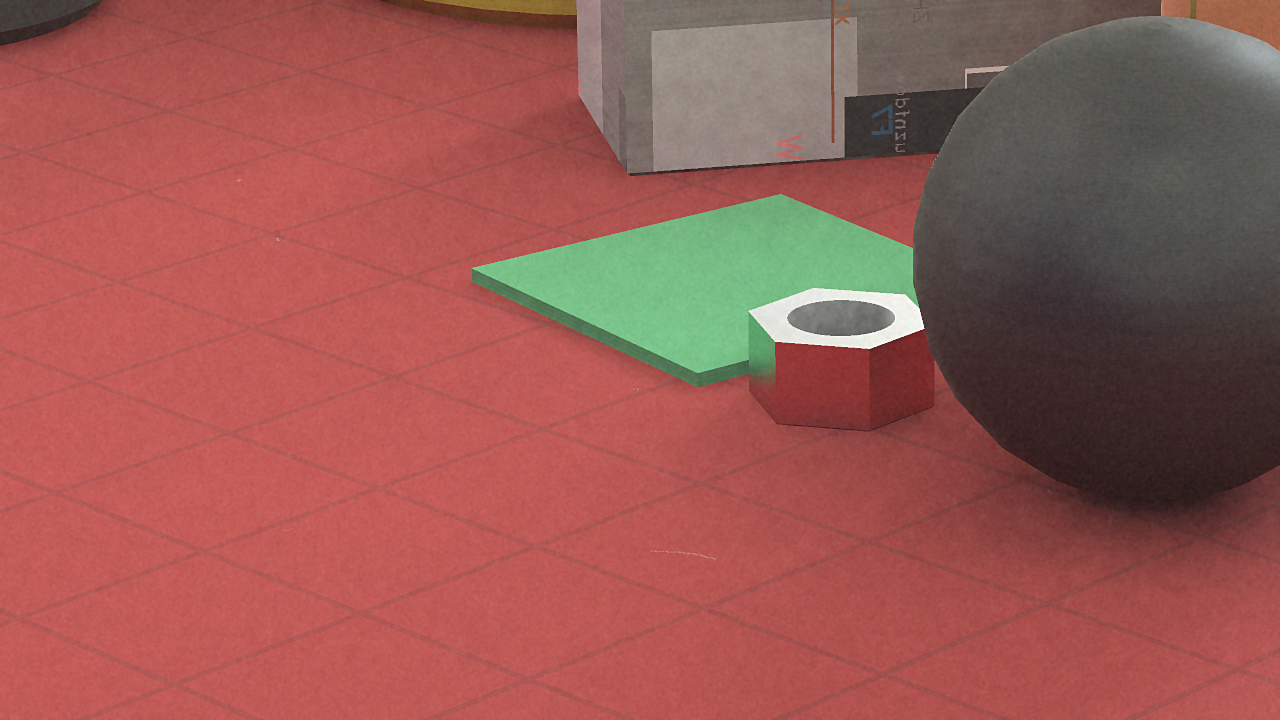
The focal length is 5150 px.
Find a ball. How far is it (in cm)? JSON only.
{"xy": [1115, 258], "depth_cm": 71.9}
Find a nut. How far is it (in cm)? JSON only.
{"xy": [840, 359], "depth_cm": 78.5}
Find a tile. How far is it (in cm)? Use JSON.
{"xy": [699, 280], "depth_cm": 84.9}
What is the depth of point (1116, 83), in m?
0.73
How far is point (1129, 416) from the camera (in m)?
0.73
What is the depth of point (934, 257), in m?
0.74
